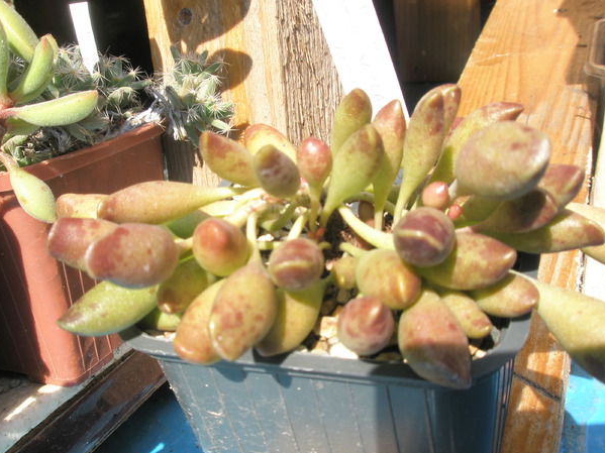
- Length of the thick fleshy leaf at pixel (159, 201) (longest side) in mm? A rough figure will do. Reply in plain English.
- close to 31 mm
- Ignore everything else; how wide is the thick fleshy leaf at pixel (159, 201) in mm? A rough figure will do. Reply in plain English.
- I'd put it at 10 mm.
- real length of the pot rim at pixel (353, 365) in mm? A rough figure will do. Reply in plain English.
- Somewhere around 85 mm.
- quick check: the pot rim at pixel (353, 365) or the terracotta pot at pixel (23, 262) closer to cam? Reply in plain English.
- The pot rim is in front.
